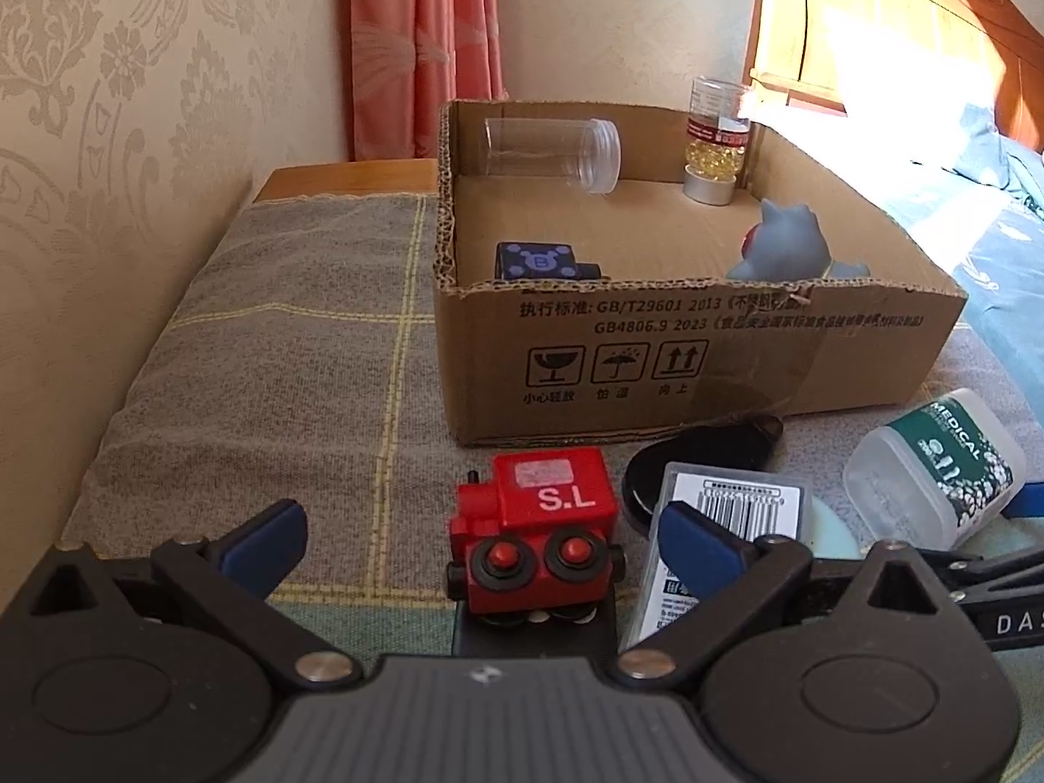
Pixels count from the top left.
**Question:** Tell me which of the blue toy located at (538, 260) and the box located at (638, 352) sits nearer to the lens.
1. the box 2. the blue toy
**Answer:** 1

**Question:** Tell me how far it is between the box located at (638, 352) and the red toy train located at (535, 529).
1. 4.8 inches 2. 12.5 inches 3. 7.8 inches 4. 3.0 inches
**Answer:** 4

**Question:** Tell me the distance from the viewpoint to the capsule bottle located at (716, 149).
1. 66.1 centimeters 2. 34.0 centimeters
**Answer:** 2

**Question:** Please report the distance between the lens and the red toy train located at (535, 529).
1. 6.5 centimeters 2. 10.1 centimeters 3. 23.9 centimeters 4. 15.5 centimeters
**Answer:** 4

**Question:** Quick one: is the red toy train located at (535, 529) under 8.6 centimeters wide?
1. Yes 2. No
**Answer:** 1

